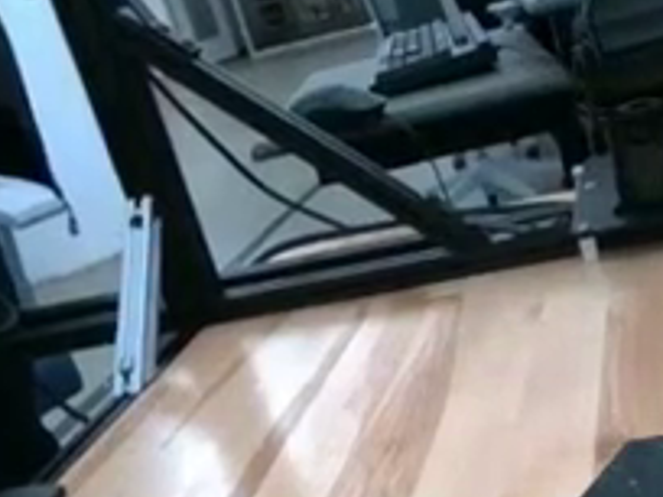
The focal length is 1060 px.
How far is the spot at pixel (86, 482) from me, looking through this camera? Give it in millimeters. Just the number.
642
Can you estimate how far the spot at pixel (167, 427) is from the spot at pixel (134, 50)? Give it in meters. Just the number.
0.273
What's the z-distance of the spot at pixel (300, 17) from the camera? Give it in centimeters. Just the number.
511.5
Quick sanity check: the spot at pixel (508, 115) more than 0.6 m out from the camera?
Yep
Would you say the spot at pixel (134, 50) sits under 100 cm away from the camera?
Yep
